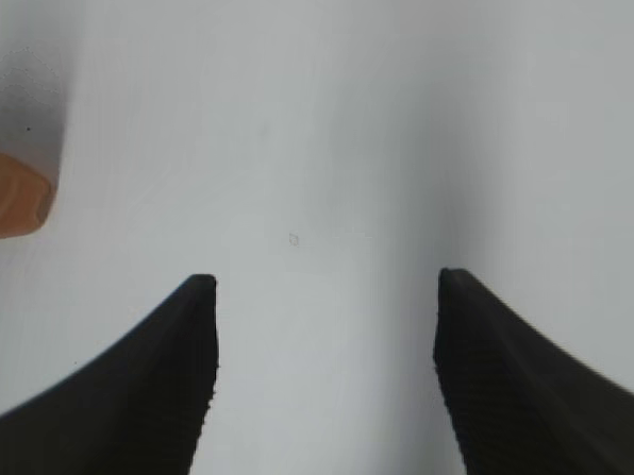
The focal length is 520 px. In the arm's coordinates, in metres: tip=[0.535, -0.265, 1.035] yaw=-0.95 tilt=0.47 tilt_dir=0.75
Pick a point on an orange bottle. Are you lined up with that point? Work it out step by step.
Orange bottle: pixel (20, 193)
Where the gripper would land: (345, 252)
Gap right in the image ≈ -0.202 m
Gap up in the image ≈ 0.041 m
Image right, in the arm's axes = (cos(yaw), sin(yaw)) = (cos(-0.95), sin(-0.95)) = (0.582, -0.813)
Image up, in the arm's axes = (-sin(yaw), cos(yaw)) = (0.813, 0.582)
Move = gap right × image right + gap up × image up = -0.202 × (0.582, -0.813) + 0.041 × (0.813, 0.582) = (-0.084, 0.188) m
New position = tip + move = (0.535, -0.265) + (-0.084, 0.188) = (0.451, -0.077) m
Length of the move = √((-0.084)² + 0.188²) = 0.206 m
Lined up (within 0.02 m)? 0.206 ≥ 0.02, so no
